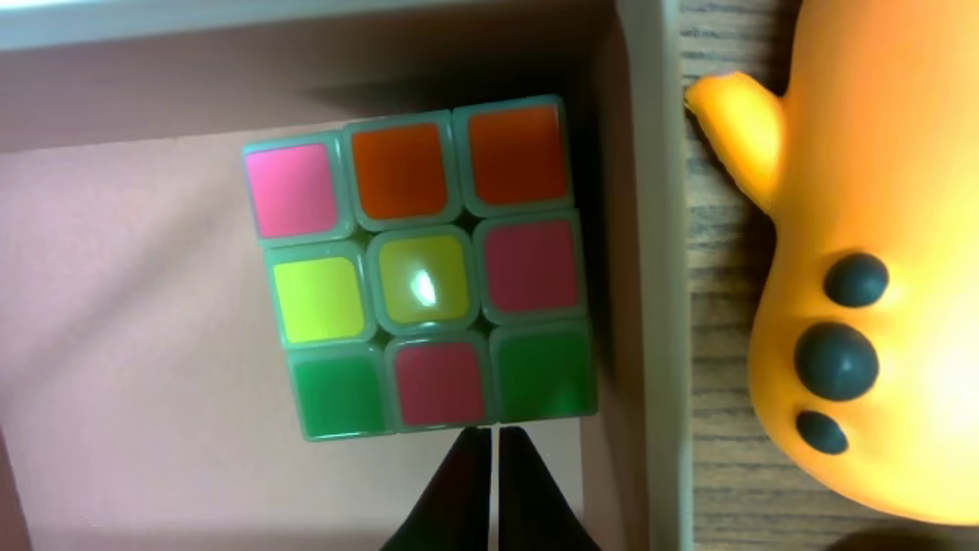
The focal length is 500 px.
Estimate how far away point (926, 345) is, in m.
0.08
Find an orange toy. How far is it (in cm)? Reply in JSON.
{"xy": [848, 153], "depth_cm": 9.6}
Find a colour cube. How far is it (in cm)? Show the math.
Position in the image: (433, 314)
Endpoints: (271, 295), (582, 253)
Apparent size = √((582 - 271)² + (295 - 253)²) = 314 px
Real size ≈ 5.4 cm
Distance = focal length · real size / apparent size = 500 · 5.4 / 314 = 8.6 cm
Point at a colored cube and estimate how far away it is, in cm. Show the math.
Position in the image: (511, 135)
Endpoints: (507, 102), (519, 211)
Apparent size = √((519 - 507)² + (211 - 102)²) = 110 px
Real size ≈ 1.8 cm
Distance = focal length · real size / apparent size = 500 · 1.8 / 110 = 8.2 cm
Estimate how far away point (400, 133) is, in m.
0.08
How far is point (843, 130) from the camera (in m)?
0.10
